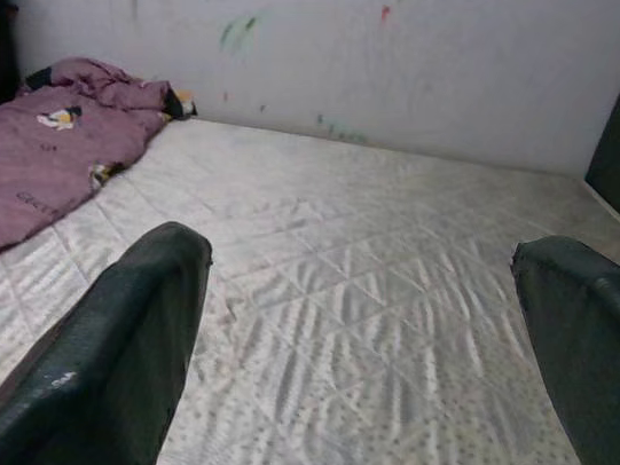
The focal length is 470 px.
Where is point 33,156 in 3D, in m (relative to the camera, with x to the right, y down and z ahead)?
(-0.622, -0.172, 1.067)

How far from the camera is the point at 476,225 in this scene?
1.07 m

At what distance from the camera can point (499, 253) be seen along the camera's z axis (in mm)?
976

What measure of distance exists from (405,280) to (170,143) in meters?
0.78

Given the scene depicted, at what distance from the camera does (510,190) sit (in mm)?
1281

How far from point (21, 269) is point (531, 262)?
84.6 centimetres

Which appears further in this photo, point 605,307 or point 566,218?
point 566,218

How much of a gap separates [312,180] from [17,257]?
0.65 metres

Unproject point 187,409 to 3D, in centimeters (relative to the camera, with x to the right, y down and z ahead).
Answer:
(-14.8, 21.4, 56.8)

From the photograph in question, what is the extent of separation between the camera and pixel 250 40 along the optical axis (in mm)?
1383

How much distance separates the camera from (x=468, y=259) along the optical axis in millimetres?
939

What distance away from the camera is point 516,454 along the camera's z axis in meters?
0.56

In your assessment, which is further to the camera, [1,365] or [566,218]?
[566,218]

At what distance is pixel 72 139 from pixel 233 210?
0.48 m

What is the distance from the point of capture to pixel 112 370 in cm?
6.0

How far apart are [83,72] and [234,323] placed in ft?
3.61

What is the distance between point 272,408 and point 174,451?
0.12 m

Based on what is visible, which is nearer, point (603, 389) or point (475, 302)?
point (603, 389)

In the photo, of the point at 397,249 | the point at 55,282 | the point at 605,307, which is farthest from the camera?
the point at 397,249

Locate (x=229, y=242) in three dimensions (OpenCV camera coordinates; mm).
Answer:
(-153, 18, 896)

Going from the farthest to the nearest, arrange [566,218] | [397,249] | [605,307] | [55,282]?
[566,218] > [397,249] > [55,282] > [605,307]

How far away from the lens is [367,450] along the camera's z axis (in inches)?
21.40

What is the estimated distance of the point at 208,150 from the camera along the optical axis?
4.186 feet
